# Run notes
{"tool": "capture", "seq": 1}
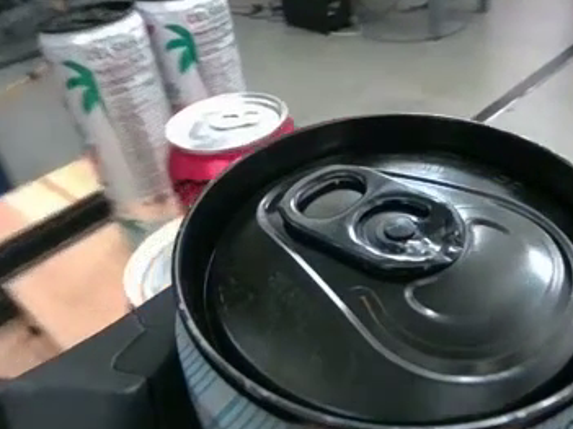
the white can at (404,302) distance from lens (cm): 6.8
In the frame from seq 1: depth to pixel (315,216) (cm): 8.2
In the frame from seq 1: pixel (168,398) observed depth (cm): 6.9
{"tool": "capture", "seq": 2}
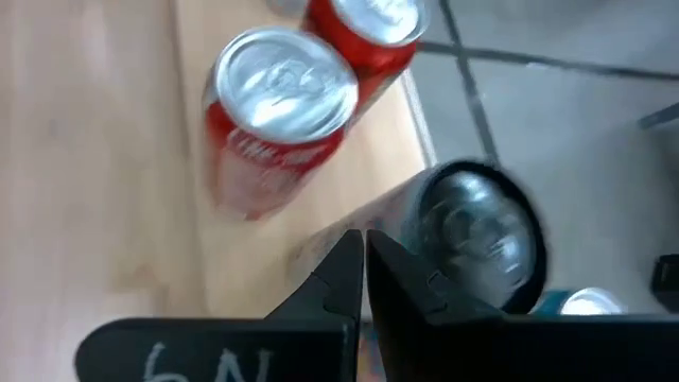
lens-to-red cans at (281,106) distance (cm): 13.2
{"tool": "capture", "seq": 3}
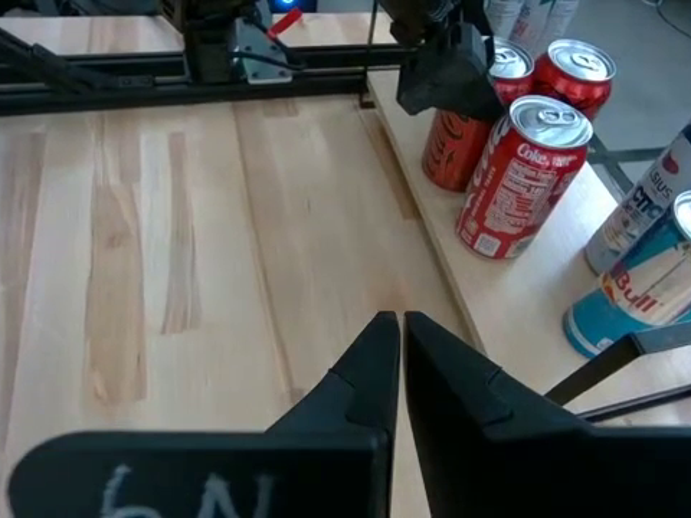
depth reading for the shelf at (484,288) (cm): 37.4
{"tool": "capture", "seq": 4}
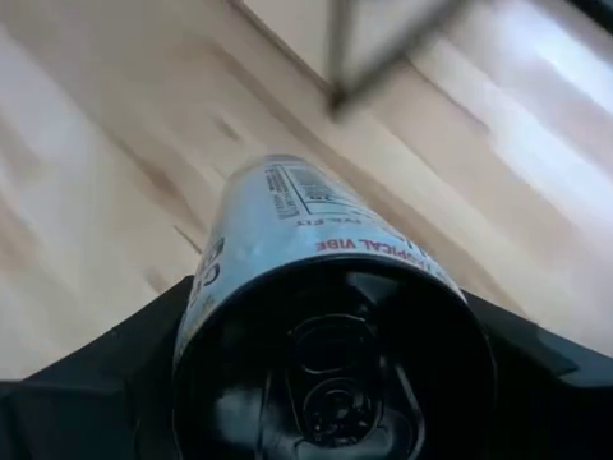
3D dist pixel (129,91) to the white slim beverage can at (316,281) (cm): 33.9
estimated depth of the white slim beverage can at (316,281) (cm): 6.8
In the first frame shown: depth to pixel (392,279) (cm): 7.0
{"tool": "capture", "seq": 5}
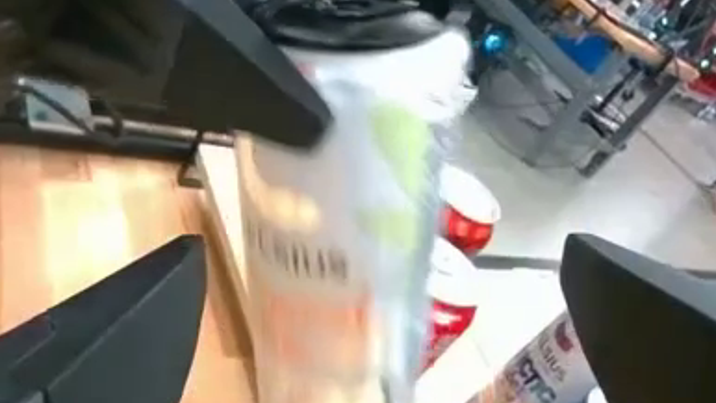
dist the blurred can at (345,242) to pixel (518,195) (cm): 288.8
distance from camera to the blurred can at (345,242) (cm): 15.1
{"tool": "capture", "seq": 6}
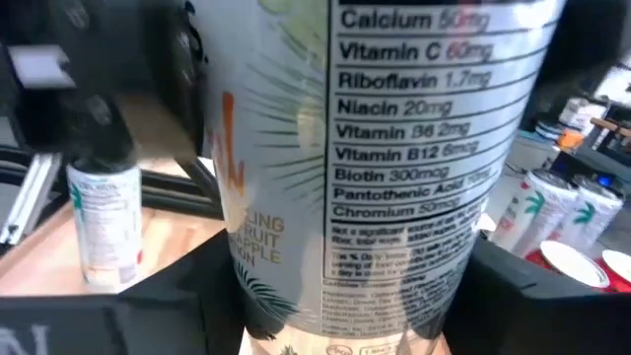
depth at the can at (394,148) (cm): 4.7
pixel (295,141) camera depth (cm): 4.8
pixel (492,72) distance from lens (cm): 4.5
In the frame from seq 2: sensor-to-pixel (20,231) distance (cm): 22.6
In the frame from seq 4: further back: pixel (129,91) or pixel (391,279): pixel (129,91)
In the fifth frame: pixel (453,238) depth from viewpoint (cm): 40.8
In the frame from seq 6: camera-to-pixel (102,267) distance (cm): 32.2
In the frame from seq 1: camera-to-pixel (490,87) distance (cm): 237.5
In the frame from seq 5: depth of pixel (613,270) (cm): 9.2
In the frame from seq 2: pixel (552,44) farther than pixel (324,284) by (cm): 199.0
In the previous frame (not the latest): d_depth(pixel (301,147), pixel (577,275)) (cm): 2.8
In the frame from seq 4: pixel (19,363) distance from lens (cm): 30.7
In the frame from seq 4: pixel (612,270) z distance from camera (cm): 31.5
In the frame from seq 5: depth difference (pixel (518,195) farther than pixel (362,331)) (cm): 276.3
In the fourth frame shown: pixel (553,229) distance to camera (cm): 32.1
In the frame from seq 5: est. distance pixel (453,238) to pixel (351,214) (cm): 27.1
